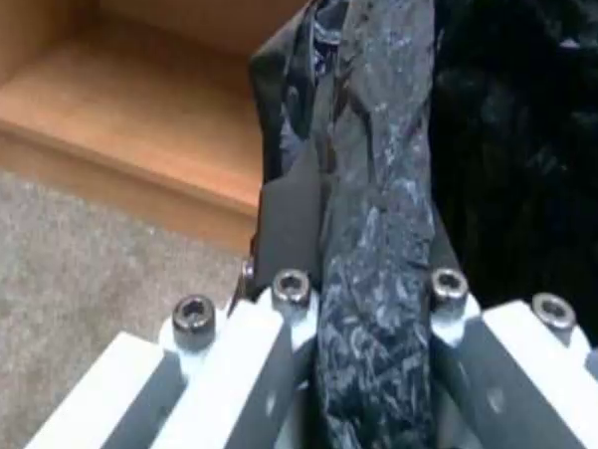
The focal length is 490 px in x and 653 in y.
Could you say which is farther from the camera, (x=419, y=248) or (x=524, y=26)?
(x=524, y=26)

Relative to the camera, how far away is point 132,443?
2.98 inches

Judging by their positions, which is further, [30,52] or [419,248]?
[30,52]

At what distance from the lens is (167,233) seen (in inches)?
23.99

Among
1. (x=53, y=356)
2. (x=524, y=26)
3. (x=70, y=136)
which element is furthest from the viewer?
(x=70, y=136)

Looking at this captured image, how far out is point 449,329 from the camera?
0.295 ft

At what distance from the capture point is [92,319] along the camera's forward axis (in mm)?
508

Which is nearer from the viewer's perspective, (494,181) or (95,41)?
(494,181)

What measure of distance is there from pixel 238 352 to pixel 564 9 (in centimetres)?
16.1

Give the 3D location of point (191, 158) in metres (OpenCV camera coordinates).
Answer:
(-0.132, -0.061, 0.596)

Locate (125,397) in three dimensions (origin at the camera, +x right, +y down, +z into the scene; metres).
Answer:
(-0.026, 0.020, 0.075)

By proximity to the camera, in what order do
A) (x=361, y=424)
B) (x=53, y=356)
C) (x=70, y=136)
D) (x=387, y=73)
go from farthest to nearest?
(x=70, y=136) > (x=53, y=356) > (x=387, y=73) > (x=361, y=424)

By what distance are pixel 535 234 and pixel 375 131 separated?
0.462 ft

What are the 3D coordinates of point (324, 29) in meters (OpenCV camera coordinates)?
(0.008, -0.047, 0.154)

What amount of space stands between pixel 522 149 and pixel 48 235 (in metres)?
0.525

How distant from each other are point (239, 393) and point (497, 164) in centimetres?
16.4

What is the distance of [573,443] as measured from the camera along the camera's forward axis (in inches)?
2.46

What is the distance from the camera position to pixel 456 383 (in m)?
0.089

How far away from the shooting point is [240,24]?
0.780m

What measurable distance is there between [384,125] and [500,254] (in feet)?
0.455

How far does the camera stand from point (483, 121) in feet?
0.647

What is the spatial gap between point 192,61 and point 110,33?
13.2 cm

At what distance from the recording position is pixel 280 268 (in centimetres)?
10.2
